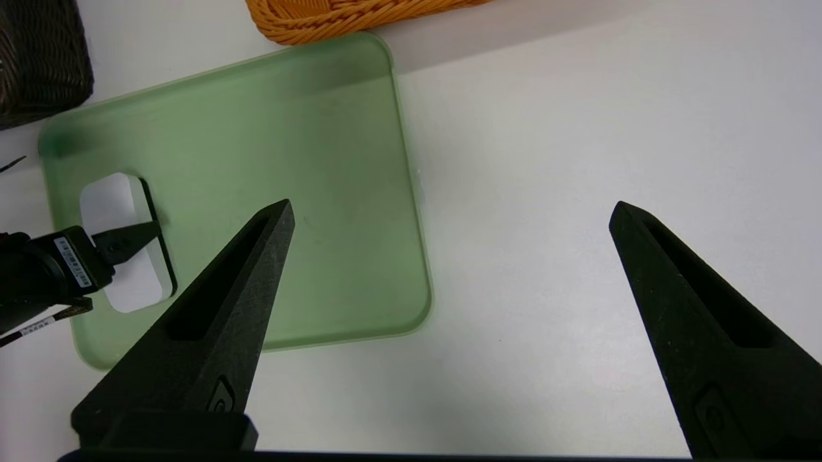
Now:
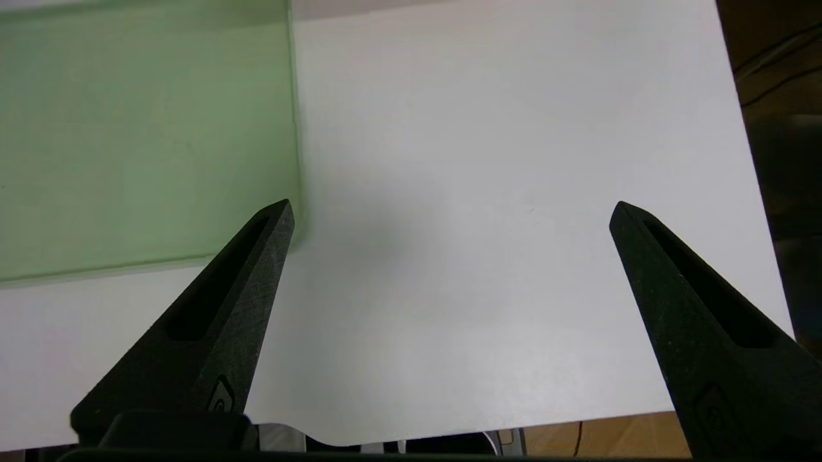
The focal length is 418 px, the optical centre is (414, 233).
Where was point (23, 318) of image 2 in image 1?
hidden
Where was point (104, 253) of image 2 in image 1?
hidden
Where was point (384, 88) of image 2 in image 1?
[503, 145]
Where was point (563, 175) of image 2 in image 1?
[721, 235]
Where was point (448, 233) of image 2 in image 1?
[585, 306]
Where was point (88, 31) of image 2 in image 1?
[191, 108]
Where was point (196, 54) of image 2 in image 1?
[298, 123]
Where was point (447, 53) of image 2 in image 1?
[575, 95]
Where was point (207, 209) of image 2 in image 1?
[332, 287]
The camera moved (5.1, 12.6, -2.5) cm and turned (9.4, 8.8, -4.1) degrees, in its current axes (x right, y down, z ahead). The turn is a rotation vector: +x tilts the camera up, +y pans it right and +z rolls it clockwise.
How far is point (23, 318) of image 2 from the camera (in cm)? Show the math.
Same point in image 1: hidden, so can't triangulate
Depth ≈ 37.2 cm
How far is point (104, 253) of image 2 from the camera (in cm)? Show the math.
Same point in image 1: hidden, so can't triangulate
Depth ≈ 37.7 cm
